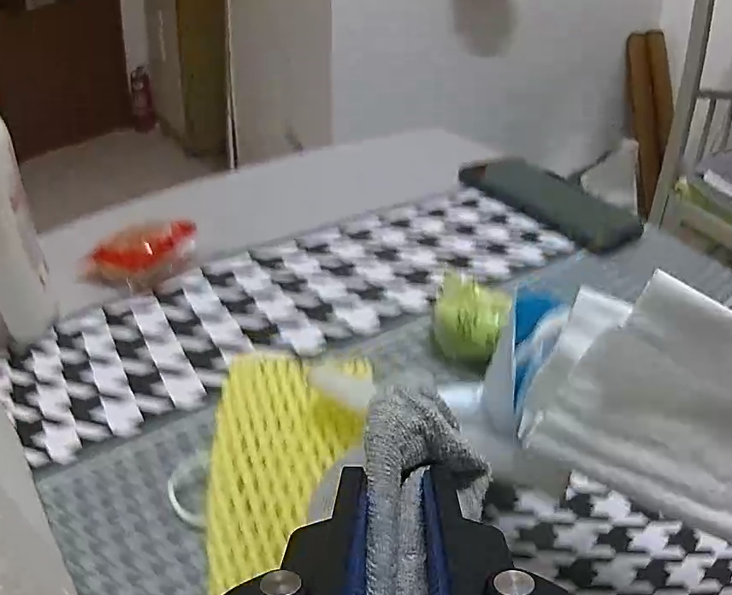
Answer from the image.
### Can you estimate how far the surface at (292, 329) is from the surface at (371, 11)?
Roughly 121.6 cm.

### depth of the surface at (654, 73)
187.2 cm.

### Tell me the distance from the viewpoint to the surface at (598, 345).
13.1 cm from the camera.

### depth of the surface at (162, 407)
The camera is 25.0 cm from the surface at (162, 407).

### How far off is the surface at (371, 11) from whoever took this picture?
It's 124.0 cm away.

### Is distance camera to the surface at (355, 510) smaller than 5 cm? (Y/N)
N.

